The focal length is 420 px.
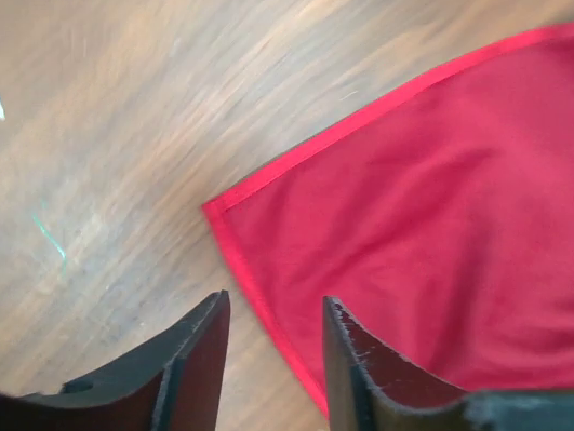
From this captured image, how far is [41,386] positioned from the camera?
0.750ft

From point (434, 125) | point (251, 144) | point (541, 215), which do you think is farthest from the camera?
point (541, 215)

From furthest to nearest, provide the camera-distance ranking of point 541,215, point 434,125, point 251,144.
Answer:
point 541,215, point 434,125, point 251,144

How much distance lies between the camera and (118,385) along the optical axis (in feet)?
0.234

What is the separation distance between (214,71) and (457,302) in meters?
0.207

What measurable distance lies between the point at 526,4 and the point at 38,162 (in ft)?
0.957

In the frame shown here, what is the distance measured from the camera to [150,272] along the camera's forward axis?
232 mm

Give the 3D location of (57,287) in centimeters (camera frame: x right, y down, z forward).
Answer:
(-12.1, 3.8, 22.3)

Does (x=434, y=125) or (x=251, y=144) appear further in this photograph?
(x=434, y=125)

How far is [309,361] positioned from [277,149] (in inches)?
5.08

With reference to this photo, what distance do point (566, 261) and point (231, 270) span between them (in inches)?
9.15

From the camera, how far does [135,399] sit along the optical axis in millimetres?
62

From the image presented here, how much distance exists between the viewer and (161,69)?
219 mm

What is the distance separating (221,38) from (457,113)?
0.145 meters

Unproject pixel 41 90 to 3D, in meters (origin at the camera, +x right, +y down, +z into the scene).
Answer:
(-0.120, -0.061, 0.209)

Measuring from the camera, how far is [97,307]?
0.229m

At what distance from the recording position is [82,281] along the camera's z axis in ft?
0.739

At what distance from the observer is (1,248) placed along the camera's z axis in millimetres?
215

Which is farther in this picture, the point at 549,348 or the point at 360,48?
the point at 549,348

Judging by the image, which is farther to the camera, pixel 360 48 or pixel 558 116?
pixel 558 116

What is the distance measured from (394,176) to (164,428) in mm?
208

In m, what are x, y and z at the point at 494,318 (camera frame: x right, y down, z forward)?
(0.142, 0.070, 0.281)

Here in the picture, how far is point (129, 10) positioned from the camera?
21.2cm
